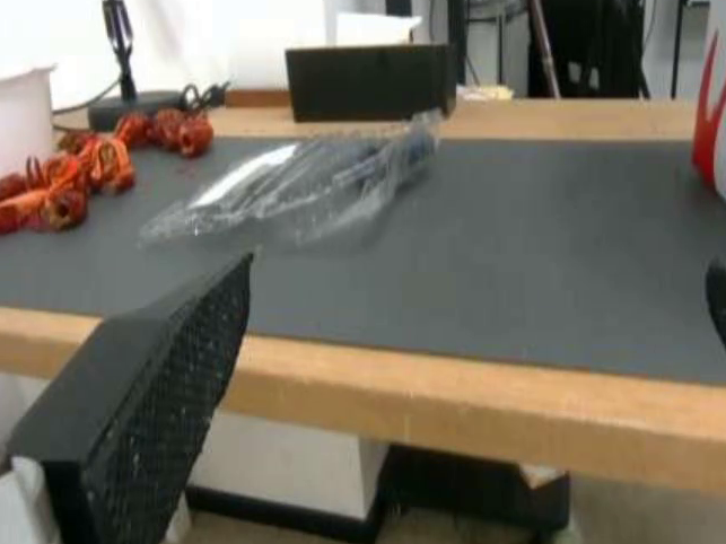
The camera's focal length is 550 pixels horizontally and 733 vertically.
With pixel (458,307) set to zero depth, pixel (664,187) sits at 13 cm.
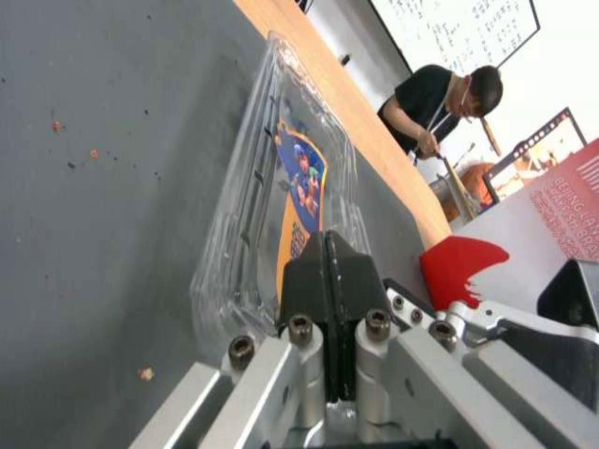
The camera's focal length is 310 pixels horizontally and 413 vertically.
With pixel (460,113) set to zero depth, pixel (370,59) sits at 105 cm.
